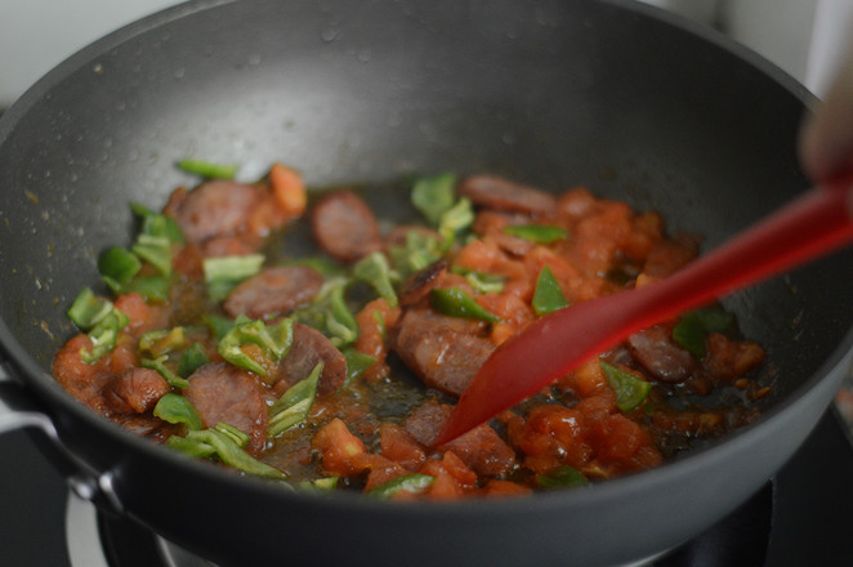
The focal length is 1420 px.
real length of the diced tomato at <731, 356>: 19 mm
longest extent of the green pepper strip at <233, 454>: 37 mm
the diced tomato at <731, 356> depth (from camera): 476 mm
